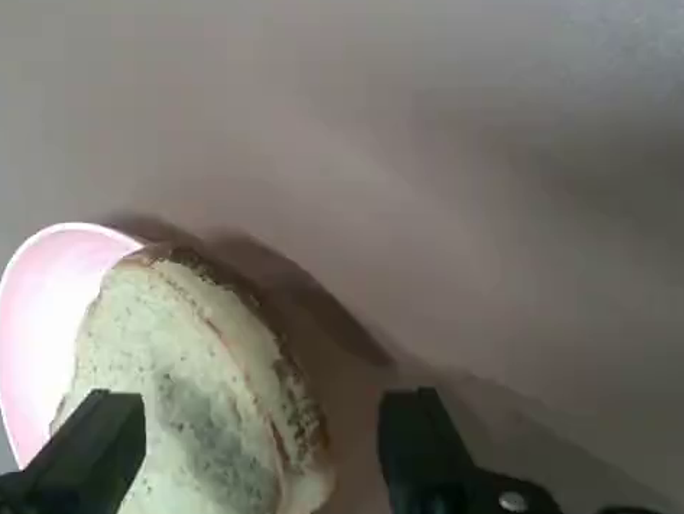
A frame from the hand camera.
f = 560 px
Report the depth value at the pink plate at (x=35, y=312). Roughly 27.0 centimetres.
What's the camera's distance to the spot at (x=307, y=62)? The camera is 18.4 centimetres from the spot at (x=307, y=62).
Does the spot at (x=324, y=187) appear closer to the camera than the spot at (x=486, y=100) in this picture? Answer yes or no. No
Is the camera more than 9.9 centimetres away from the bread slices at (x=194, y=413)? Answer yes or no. Yes
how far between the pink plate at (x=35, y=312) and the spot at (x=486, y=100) That's roughly 23.5 centimetres.
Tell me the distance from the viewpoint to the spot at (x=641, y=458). About 16.0 centimetres.
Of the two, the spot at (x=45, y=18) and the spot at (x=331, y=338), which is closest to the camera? That's the spot at (x=331, y=338).
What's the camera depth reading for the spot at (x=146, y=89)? Depth: 22.4 centimetres.
